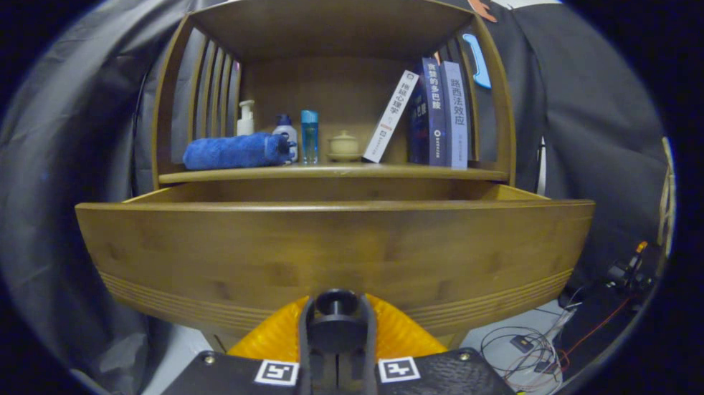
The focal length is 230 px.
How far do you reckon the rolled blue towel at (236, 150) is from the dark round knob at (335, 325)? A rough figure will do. Approximately 318 mm.
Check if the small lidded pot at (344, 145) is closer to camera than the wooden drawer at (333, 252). No.
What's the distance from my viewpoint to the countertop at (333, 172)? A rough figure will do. Approximately 286 mm.
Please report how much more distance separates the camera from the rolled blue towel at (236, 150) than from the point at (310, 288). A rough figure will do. Approximately 176 mm.
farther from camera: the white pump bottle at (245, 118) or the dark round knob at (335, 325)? The white pump bottle.
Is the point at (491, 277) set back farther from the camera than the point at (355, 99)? No.
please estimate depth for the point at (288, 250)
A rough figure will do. Approximately 141 mm.
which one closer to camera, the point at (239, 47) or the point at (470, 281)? The point at (470, 281).
